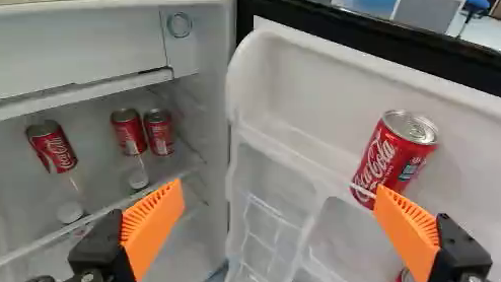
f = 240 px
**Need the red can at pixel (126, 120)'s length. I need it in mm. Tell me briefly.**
Somewhere around 111 millimeters.

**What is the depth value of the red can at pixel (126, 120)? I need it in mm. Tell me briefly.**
Around 521 millimeters.

